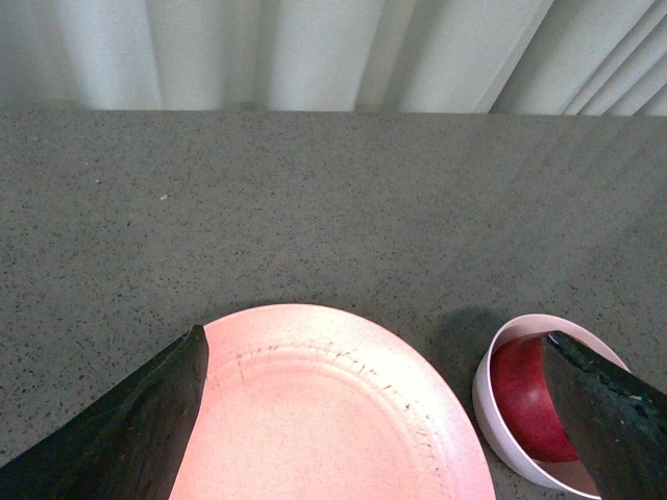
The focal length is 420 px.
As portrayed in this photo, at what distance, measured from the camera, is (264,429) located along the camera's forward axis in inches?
10.20

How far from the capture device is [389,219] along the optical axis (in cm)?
39.6

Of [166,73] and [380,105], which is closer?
[166,73]

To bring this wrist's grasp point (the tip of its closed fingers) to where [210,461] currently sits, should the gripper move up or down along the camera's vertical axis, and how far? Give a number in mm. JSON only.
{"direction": "down", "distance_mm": 99}

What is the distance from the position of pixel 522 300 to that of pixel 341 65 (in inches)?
11.48

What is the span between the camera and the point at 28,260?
0.961 ft

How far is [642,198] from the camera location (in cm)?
51.0

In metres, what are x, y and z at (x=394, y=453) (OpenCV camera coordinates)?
(0.040, 0.127, 0.267)

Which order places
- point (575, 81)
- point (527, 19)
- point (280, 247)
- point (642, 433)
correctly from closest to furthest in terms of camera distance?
point (642, 433)
point (280, 247)
point (527, 19)
point (575, 81)

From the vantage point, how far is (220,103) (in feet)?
1.450

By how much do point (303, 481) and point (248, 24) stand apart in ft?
1.267

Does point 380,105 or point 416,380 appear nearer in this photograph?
point 416,380

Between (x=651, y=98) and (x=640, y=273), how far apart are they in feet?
1.188

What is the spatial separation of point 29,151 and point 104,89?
9.1cm

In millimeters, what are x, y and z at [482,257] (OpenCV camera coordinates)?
(140, 2, 391)

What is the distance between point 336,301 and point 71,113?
0.311 m

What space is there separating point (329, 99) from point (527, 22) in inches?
9.20

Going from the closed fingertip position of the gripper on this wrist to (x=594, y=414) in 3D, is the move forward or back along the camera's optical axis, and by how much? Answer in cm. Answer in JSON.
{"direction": "back", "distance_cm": 1.9}

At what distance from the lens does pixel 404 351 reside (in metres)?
0.284

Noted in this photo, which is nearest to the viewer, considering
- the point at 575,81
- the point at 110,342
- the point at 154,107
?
the point at 110,342

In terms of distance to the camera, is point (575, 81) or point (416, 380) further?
point (575, 81)

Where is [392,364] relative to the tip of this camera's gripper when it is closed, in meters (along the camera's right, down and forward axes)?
(0.032, 0.053, 0.186)

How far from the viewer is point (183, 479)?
0.234 metres

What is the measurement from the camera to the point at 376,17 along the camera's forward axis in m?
0.391

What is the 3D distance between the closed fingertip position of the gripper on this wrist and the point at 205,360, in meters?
0.041

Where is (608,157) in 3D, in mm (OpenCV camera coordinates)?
(369, -132, 552)

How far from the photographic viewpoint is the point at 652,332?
0.377 metres
